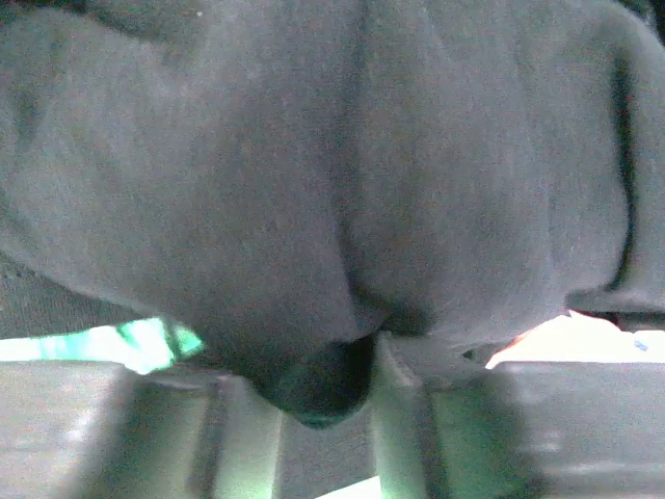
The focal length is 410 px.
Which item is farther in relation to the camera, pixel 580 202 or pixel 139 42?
pixel 580 202

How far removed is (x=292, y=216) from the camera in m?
0.085

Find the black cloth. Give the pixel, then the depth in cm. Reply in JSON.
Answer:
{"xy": [311, 176], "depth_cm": 8.7}

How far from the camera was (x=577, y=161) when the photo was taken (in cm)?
12.0

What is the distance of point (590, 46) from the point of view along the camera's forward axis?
0.125 metres

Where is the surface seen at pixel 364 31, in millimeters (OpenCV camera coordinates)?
(7, -49, 91)

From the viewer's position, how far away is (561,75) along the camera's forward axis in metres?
0.120

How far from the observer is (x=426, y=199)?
0.308ft

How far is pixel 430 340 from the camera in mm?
97

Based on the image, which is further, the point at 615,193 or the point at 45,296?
the point at 615,193

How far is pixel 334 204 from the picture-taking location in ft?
0.296

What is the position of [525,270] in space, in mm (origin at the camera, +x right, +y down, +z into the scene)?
(51, 6, 107)

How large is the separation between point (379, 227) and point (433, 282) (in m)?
0.019

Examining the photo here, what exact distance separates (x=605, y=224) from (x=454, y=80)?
0.071 m

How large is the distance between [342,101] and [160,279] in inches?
2.15

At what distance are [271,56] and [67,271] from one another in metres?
0.065

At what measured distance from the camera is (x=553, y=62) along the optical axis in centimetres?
11.9
